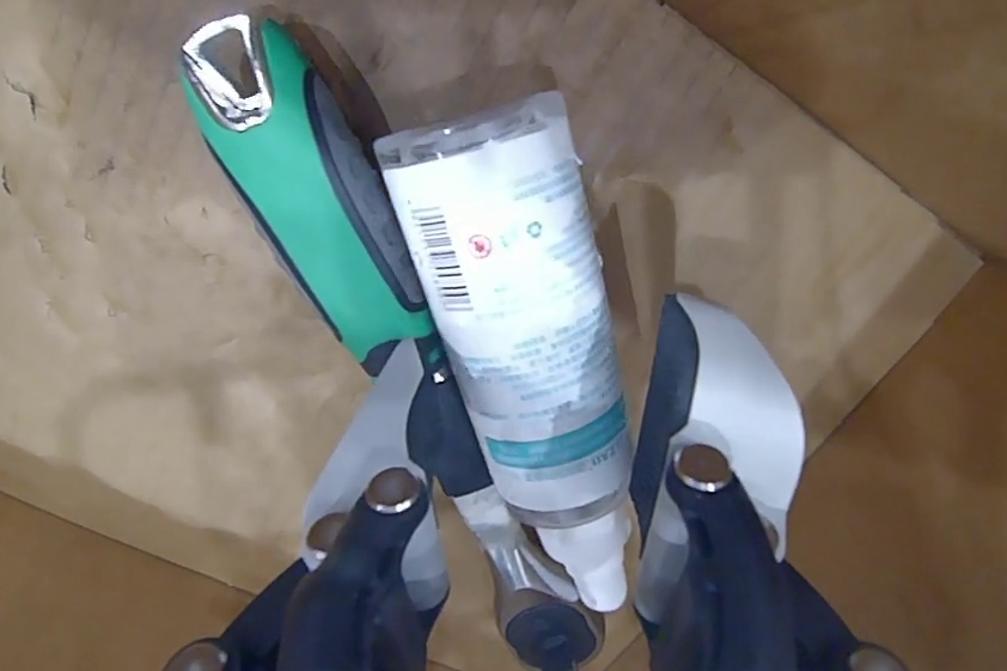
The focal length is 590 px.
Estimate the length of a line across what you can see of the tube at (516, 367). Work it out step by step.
Real size ≈ 3.5 cm
Opposite edges: (460, 384), (614, 340)
Size in pixels = √((614 - 460)² + (384 - 340)²) = 160 px
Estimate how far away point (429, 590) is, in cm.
9.0
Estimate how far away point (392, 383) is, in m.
0.122
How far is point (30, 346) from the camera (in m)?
0.161
